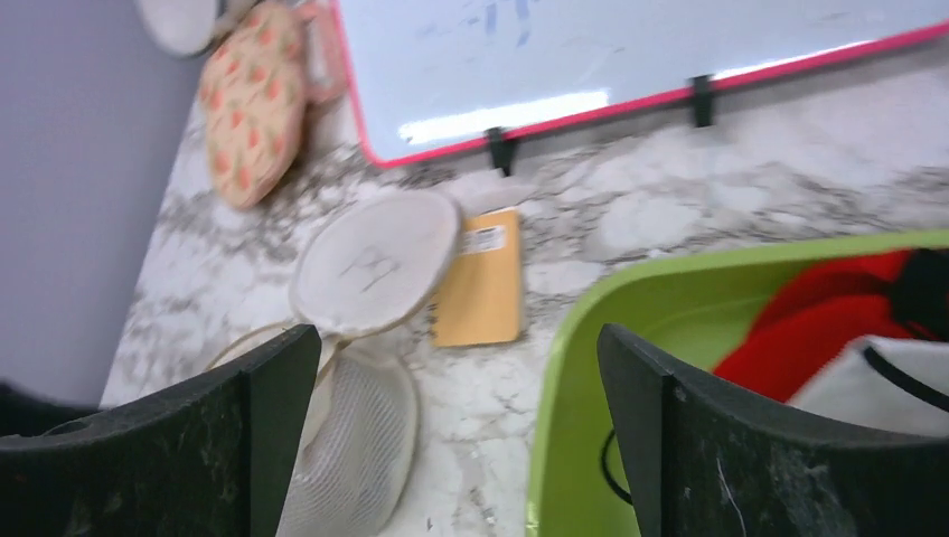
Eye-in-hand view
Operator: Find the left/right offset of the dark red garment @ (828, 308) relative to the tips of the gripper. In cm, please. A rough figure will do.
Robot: 16cm right
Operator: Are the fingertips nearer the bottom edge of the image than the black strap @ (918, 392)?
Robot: No
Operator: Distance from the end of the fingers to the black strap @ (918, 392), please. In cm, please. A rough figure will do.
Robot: Approximately 15cm
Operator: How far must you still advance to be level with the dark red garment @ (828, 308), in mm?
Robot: Approximately 36mm
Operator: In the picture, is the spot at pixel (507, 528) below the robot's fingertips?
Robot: Yes
